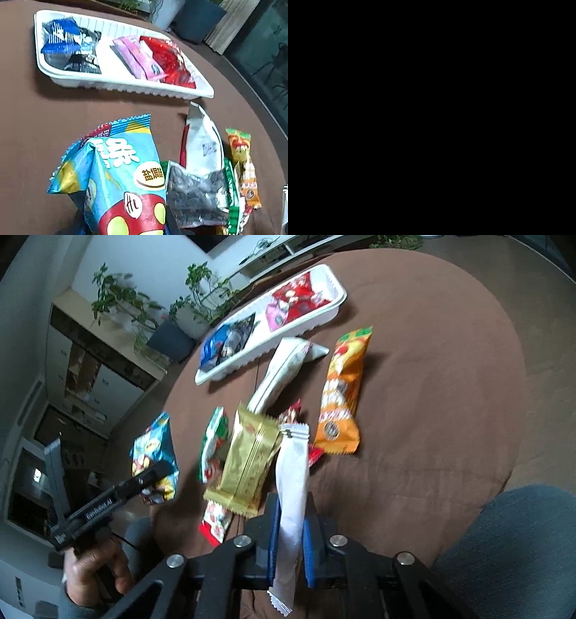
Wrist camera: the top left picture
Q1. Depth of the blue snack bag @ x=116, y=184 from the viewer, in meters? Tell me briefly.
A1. The blue snack bag @ x=116, y=184 sits 0.09 meters from the camera.

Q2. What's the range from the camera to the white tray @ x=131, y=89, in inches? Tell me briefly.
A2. The distance from the camera to the white tray @ x=131, y=89 is 12 inches.

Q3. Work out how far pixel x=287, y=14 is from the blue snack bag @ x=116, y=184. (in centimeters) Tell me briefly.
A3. The straight-line distance between pixel x=287, y=14 and the blue snack bag @ x=116, y=184 is 330 centimeters.

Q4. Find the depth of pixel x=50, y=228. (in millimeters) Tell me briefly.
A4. Pixel x=50, y=228 appears at a camera distance of 142 millimeters.

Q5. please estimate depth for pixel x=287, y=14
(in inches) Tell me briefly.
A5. The camera is separated from pixel x=287, y=14 by 90 inches.

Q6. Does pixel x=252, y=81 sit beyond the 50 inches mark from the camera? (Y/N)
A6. Y

